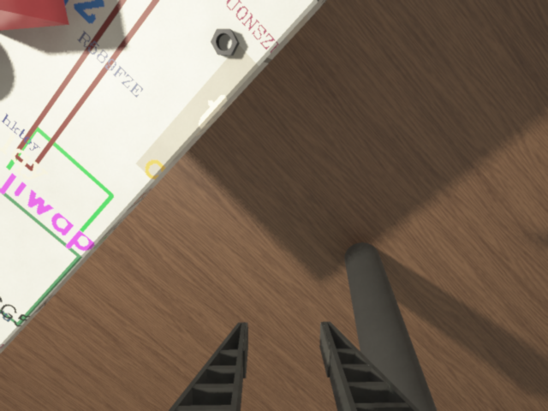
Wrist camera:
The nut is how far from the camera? 18.9 cm
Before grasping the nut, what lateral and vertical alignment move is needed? left by 3.3 cm and up by 13.3 cm
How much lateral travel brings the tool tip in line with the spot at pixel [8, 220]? left by 19.3 cm
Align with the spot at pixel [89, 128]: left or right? left
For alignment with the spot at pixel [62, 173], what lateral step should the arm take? left by 14.3 cm
